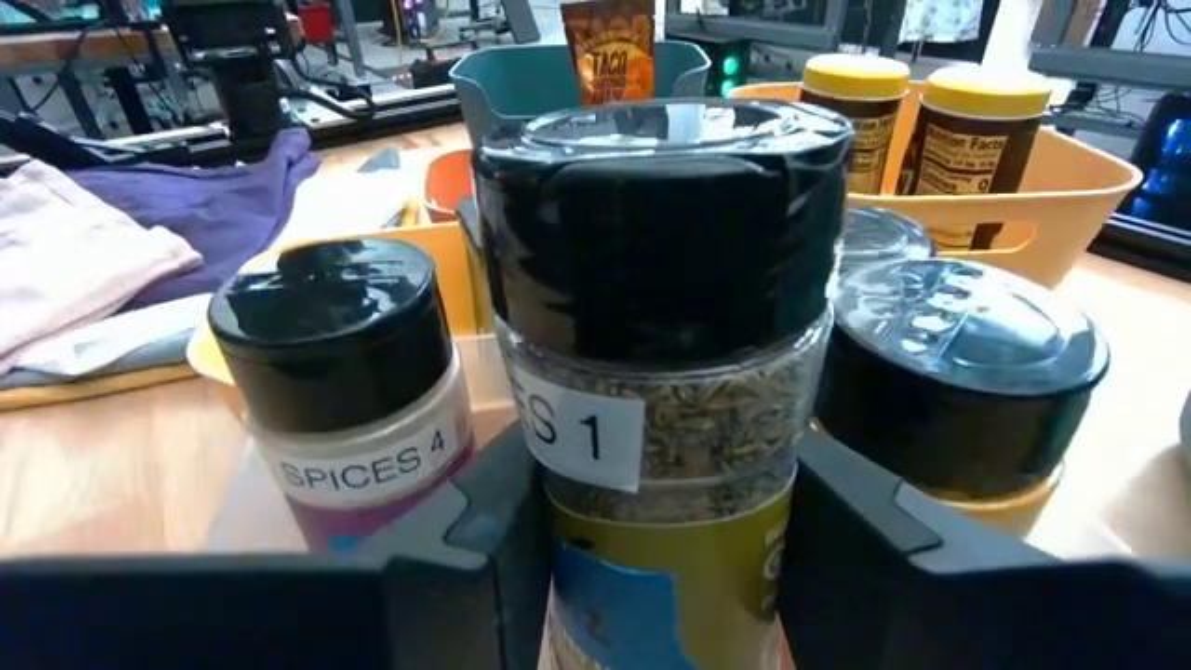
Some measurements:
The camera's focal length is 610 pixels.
If the arm drove the camera straight at either of the amber packet located at (x=618, y=34) or the shiny black plastic lid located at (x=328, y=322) at the same speed, which would leave more time to stop before impact?
The amber packet
Suppose the image is cut in two down the middle and only the right piece is saved. Is the shiny black plastic lid in the saved piece?
No
Suppose the shiny black plastic lid is rotated so it points at the amber packet located at (x=618, y=34). Does it then point left or right in the camera's view?
Right
If the camera were focused on the amber packet located at (x=618, y=34), would switching to the shiny black plastic lid mean focusing nearer?
Yes
In a Cartesian frame with y pointing up over the image, would subtracting the y of the amber packet located at (x=618, y=34) from the y of the shiny black plastic lid give a positive or negative number?
Negative
